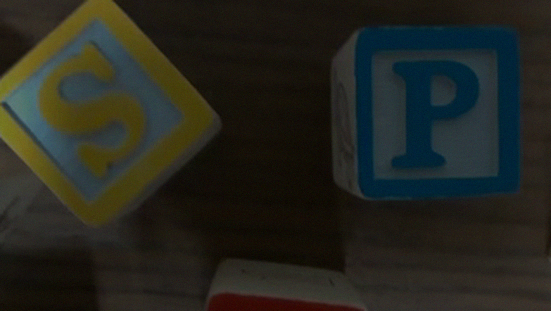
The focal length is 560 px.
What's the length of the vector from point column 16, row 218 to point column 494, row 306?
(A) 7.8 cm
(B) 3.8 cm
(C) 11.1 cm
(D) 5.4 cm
C
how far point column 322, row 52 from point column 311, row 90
0.9 cm
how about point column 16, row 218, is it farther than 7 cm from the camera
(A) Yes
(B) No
A
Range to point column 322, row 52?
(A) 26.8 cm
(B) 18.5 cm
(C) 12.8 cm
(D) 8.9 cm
C
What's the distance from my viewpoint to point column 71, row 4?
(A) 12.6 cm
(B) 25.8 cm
A
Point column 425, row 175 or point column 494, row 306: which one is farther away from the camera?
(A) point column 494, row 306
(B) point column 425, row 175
A
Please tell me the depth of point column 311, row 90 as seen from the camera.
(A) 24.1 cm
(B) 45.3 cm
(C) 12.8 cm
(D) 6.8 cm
C
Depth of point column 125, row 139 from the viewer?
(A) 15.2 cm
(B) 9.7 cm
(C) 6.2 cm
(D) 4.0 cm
B
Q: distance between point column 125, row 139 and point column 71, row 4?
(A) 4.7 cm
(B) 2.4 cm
A
